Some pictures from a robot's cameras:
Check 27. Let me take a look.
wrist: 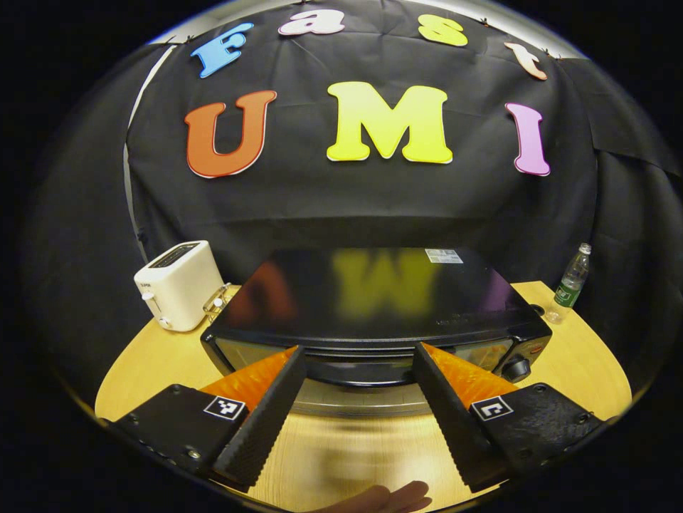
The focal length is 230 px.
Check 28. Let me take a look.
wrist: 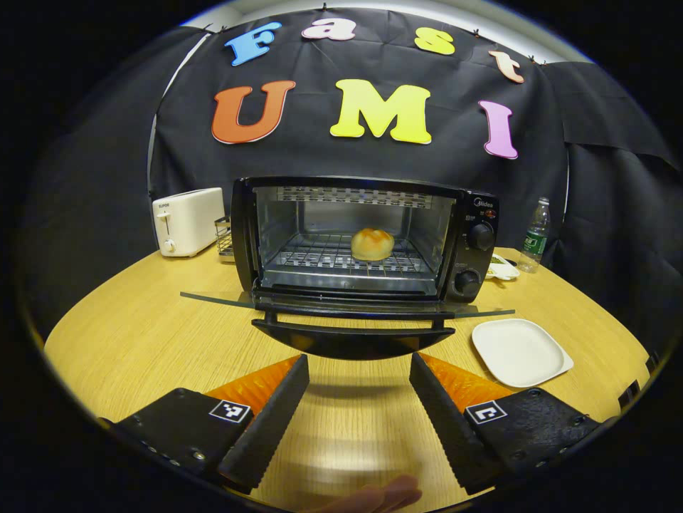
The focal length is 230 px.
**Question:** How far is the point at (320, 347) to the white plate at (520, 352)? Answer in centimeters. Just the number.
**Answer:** 24.8

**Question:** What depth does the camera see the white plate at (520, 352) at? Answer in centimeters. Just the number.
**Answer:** 19.0

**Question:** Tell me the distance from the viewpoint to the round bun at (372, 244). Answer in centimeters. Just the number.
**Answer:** 33.6

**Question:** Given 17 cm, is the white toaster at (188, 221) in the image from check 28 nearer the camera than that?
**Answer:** no

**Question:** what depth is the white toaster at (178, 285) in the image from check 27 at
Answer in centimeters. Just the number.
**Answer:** 35.9

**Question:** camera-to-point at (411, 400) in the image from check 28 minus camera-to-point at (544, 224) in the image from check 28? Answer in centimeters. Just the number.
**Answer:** -20.6

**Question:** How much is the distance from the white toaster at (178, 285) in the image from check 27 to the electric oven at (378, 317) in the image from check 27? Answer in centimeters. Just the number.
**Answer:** 39.7

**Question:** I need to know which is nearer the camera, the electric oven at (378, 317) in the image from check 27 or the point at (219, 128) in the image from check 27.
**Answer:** electric oven at (378, 317) in the image from check 27

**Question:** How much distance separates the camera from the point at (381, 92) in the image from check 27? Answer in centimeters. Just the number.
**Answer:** 44.8

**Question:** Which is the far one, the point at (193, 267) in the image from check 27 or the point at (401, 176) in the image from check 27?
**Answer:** point at (401, 176) in the image from check 27

